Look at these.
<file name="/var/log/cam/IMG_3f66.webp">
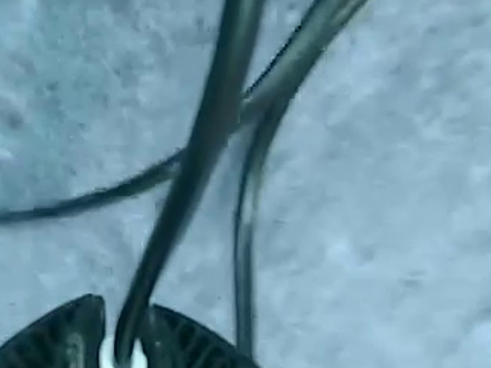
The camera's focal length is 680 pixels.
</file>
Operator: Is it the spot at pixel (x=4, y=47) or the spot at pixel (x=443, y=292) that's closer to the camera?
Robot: spot at pixel (x=4, y=47)
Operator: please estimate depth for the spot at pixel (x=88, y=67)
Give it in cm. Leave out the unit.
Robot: 16.2
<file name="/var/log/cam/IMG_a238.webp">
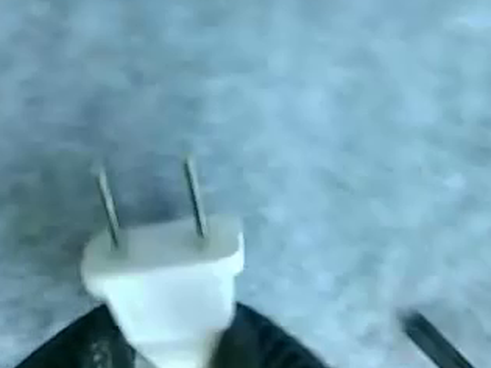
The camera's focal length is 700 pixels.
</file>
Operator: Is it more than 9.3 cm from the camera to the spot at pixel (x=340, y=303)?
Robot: Yes.
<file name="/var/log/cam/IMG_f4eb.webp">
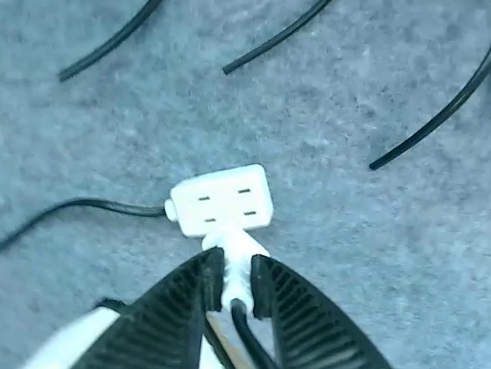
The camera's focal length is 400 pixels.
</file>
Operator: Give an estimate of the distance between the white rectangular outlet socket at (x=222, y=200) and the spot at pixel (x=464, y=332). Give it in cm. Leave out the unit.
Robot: 15.2
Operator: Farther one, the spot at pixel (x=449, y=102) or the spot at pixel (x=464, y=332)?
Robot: spot at pixel (x=464, y=332)
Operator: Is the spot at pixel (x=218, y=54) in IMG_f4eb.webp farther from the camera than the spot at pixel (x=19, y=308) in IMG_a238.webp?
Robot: Yes.
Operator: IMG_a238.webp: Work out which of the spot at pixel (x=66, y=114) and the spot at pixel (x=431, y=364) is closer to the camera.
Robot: spot at pixel (x=66, y=114)
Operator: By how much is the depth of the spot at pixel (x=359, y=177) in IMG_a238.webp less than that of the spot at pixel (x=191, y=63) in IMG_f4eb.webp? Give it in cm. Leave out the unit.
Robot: 8.9
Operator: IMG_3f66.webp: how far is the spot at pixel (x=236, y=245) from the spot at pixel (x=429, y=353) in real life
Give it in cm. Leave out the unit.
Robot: 6.5
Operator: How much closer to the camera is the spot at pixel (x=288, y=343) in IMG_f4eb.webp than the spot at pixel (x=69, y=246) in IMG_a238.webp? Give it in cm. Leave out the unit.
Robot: 2.5
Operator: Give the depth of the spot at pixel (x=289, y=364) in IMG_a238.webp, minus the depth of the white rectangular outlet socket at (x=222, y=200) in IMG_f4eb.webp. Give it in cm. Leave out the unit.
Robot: -9.6
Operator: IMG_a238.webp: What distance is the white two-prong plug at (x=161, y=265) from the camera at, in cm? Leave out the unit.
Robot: 10.0
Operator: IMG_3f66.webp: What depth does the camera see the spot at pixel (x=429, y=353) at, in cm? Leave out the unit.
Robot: 20.1
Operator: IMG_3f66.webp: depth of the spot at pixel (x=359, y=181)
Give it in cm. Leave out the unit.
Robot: 18.0
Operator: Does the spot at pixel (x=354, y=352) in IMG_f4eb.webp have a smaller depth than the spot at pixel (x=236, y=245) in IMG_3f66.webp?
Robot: Yes.
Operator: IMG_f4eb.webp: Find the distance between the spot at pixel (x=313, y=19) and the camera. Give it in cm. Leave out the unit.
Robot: 18.7
